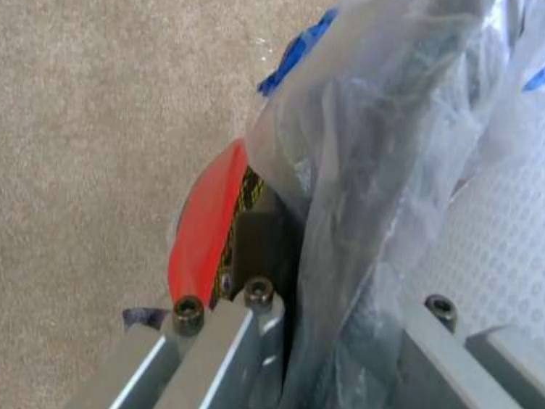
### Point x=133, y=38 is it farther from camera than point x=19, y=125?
yes

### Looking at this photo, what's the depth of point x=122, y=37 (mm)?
Somewhere near 459 mm.

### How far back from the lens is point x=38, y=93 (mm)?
Approximately 401 mm.

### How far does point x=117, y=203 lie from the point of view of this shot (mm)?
428 mm from the camera.

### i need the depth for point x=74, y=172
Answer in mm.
Roughly 409 mm.

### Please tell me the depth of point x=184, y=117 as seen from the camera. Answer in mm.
That's 486 mm.

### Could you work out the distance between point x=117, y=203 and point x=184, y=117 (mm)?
It comes to 127 mm.

